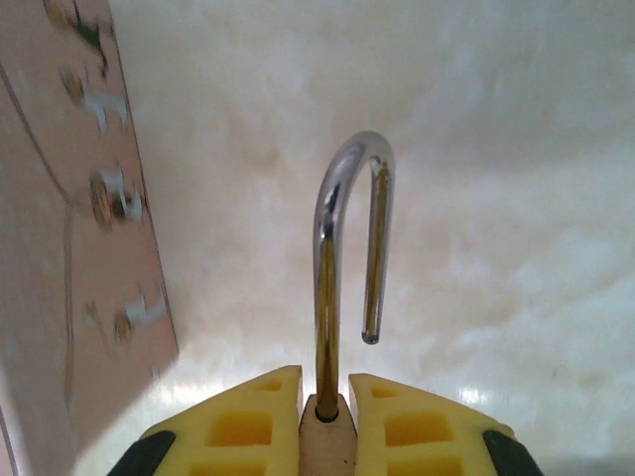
[request] Can you tell how far pixel <248, 175> is from the camera in inches? A rough figure will do.
[reply] Approx. 7 in.
[request] distance from camera to pixel <163, 55> in inches? A rough figure will do.
[reply] Approx. 6 in.
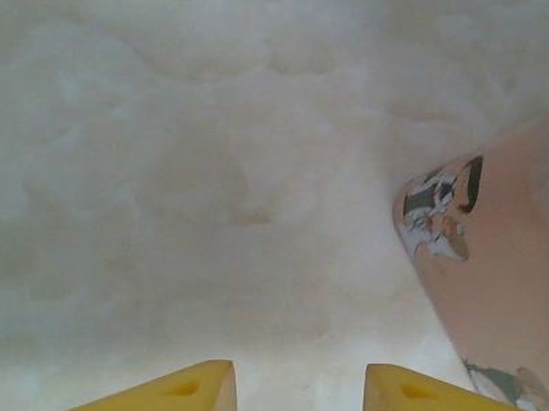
[request] Can you tell how far pixel <83, 314> is from the camera in inches? A rough figure will do.
[reply] Approx. 6 in.
[request] distance from camera to pixel <130, 37> in inches? A rough figure will do.
[reply] Approx. 6 in.
